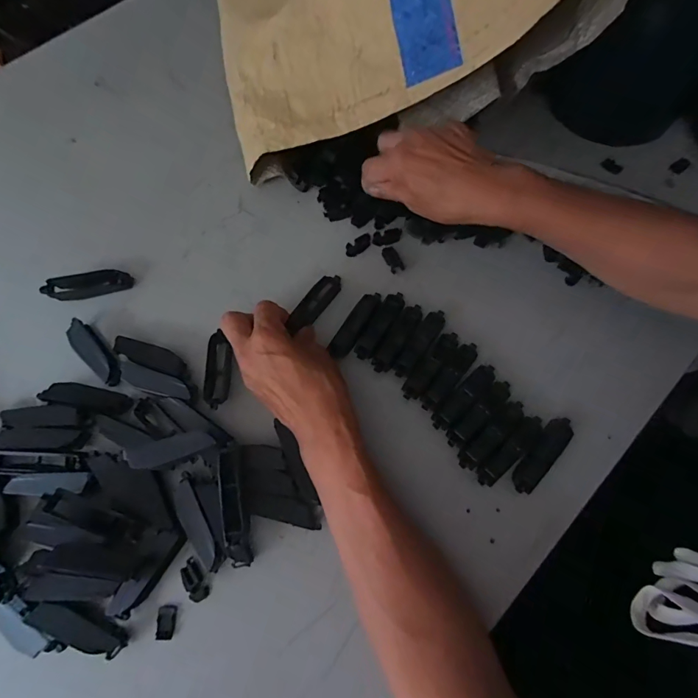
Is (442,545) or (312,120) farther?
(312,120)

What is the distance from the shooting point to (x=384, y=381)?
35.6 centimetres

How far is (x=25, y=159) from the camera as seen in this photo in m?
0.456

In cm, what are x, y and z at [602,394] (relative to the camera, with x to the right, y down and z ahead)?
(21.8, 3.9, 35.5)

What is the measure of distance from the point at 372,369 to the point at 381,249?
0.425 feet

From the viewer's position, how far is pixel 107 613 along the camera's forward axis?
292 millimetres

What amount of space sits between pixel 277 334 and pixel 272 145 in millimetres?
206

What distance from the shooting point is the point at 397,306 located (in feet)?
1.265

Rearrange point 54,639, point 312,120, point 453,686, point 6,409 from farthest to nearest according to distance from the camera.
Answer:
point 312,120 → point 6,409 → point 54,639 → point 453,686

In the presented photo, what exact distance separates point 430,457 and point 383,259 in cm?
19.3

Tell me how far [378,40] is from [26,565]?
51.8 centimetres

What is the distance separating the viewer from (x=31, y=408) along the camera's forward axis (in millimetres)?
345

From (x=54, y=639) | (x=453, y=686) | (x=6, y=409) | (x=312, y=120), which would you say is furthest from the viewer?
(x=312, y=120)

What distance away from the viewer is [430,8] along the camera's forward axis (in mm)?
355

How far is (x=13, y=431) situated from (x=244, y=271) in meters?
0.235

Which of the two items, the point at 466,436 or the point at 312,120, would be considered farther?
the point at 312,120

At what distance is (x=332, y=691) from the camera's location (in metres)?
0.299

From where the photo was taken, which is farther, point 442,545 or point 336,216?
point 336,216

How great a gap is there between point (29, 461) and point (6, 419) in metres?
0.045

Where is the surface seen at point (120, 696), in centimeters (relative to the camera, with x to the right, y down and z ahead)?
(-19.7, 29.9, 35.6)

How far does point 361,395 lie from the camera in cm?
35.4

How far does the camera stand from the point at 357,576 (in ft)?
0.906

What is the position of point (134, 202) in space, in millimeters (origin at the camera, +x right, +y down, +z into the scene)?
(-230, -157, 442)
